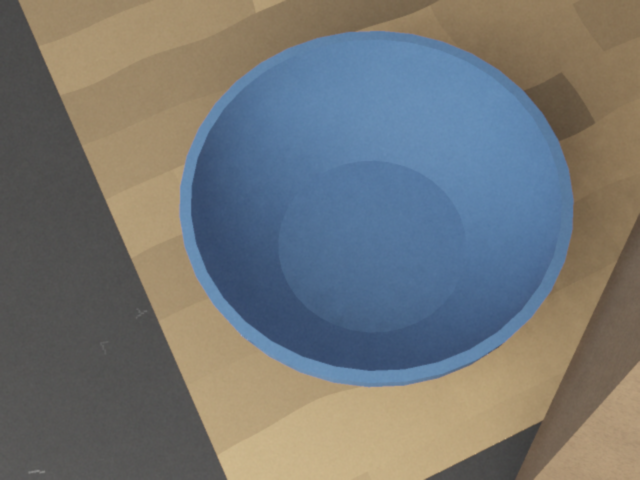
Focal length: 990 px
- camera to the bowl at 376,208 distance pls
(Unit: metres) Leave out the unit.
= 0.294
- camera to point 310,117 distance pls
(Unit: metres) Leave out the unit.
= 0.295
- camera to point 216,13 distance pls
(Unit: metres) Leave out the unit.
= 0.330
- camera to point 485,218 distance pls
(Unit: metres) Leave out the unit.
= 0.287
